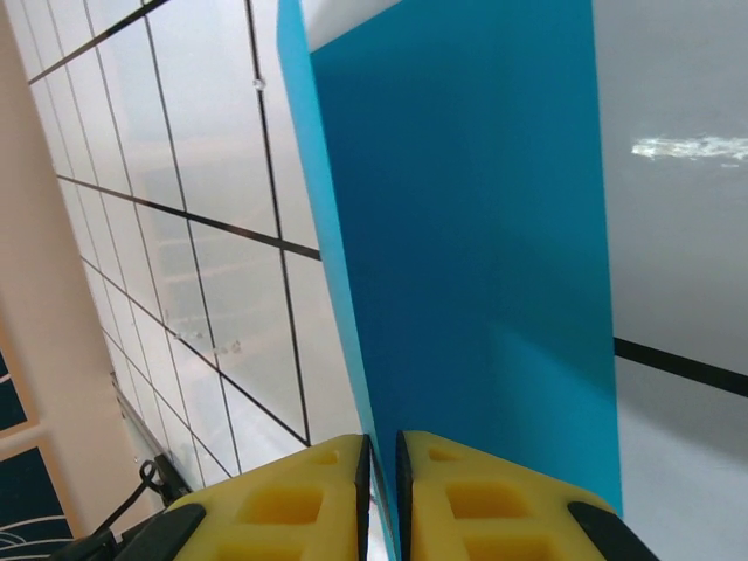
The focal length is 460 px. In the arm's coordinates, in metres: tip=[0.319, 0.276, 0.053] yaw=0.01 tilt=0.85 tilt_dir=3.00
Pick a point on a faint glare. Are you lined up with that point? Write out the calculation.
Faint glare: pixel (707, 146)
Going straight down, the gripper lands at: (491, 388)
Error right in the picture ≈ 0.035 m
Error up in the picture ≈ 0.059 m
Picture right, in the arm's axes = (cos(yaw), sin(yaw)) = (cos(0.01), sin(0.01)) = (1.000, 0.010)
Picture up, in the arm's axes = (-sin(yaw), cos(yaw)) = (-0.010, 1.000)
Move = error right × picture right + error up × picture up = 0.035 × (1.000, 0.010) + 0.059 × (-0.010, 1.000) = (0.034, 0.059) m
Target = tip + move = (0.319, 0.276) + (0.034, 0.059) = (0.353, 0.335) m
Distance to move = √(0.034² + 0.059²) = 0.068 m
Lined up (within 0.02 m)? 0.068 ≥ 0.02, so no
